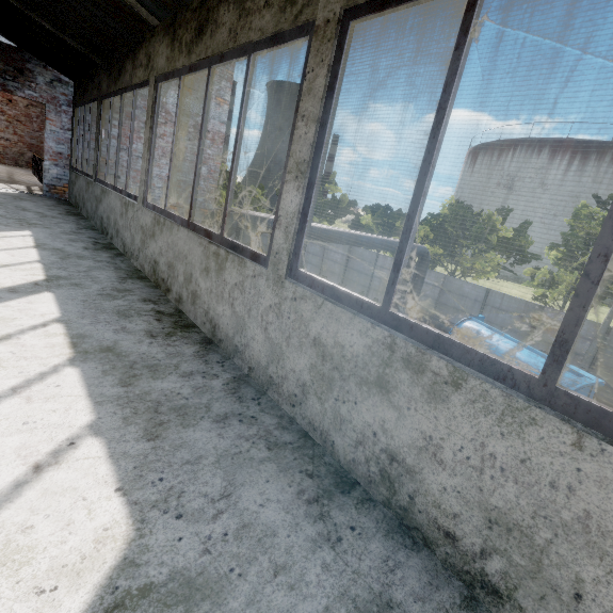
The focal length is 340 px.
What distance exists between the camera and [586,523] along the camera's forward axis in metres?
1.06

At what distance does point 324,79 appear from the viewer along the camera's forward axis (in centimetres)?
189

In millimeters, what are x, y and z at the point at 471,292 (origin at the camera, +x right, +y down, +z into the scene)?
(10215, -871, 20633)

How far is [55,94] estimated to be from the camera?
8.40 metres

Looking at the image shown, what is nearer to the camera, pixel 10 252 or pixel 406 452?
pixel 406 452

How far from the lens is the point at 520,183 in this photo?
237ft

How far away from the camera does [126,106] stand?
931 centimetres

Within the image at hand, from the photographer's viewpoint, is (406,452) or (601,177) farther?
(601,177)

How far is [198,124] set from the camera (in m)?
10.6

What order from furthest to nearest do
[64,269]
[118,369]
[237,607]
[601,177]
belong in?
[601,177]
[64,269]
[118,369]
[237,607]

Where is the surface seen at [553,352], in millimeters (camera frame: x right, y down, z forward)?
(840, 155, 1131)

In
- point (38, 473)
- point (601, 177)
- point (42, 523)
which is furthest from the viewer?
point (601, 177)

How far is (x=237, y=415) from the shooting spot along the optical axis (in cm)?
209

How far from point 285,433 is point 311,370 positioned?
393 mm

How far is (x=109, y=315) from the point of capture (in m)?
3.04

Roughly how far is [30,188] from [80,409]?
36.2ft

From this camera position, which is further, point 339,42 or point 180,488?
point 339,42

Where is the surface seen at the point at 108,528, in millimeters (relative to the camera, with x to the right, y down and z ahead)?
(-724, 810, 1315)

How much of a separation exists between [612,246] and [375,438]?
48.4 inches

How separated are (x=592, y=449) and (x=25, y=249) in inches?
218

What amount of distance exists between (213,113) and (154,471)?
11.7 meters

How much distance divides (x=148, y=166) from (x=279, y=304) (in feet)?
10.7

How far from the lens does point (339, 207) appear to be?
112ft
